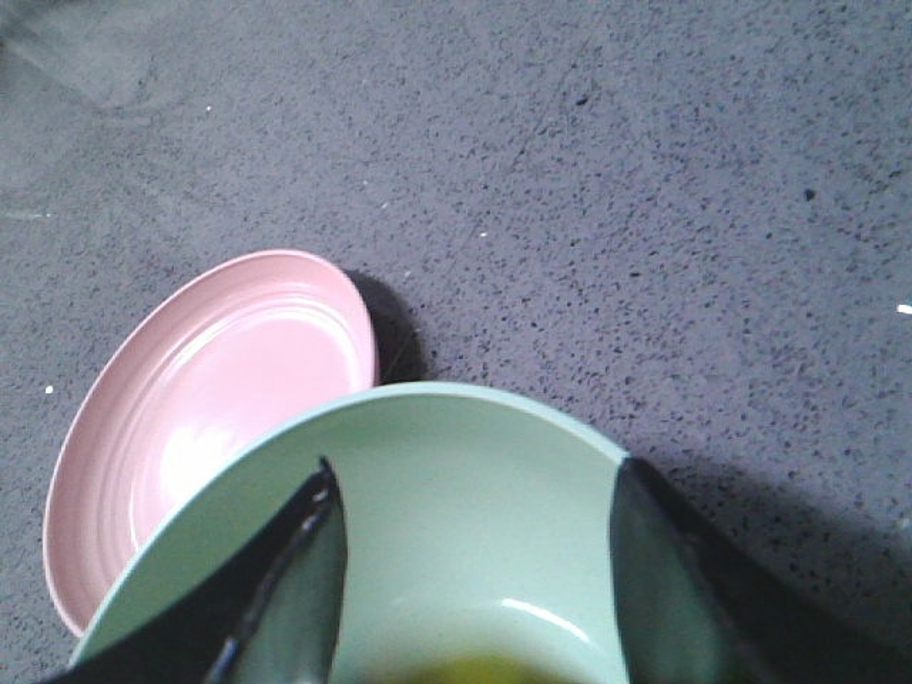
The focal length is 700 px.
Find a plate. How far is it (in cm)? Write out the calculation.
Position in the image: (227, 371)
Edge pixels: (43, 534), (347, 277)
Span in the image = √((347 - 43)² + (534 - 277)²) = 398 px
Actual span ≈ 19.7 cm
Distance from the camera = focal length · actual span / span in the image = 700 · 19.7 / 398 = 34.6 cm
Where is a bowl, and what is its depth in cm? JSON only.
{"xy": [470, 456], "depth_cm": 19.1}
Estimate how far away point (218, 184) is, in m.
0.485
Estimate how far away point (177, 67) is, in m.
0.623
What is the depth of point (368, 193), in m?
0.401
